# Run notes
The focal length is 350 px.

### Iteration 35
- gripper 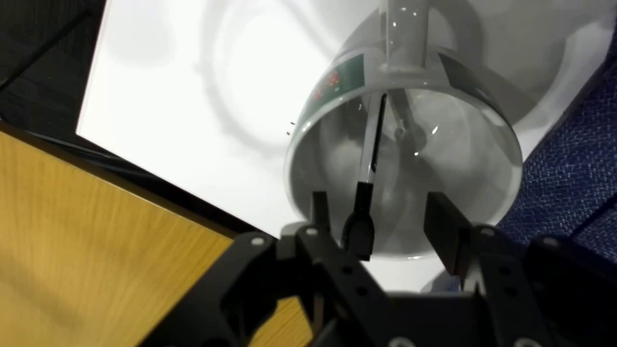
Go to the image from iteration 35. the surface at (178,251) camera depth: 39.8 cm
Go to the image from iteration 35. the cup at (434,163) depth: 25.0 cm

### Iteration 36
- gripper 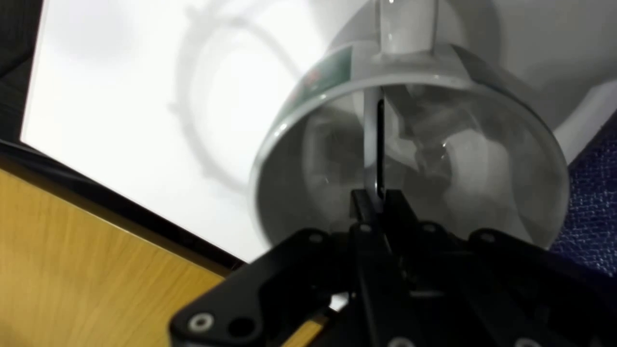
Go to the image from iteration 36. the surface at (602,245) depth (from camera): 20.5 cm
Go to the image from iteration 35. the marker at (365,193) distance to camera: 19.9 cm
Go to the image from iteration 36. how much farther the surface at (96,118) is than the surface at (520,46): 6.3 cm
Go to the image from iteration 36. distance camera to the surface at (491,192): 18.2 cm
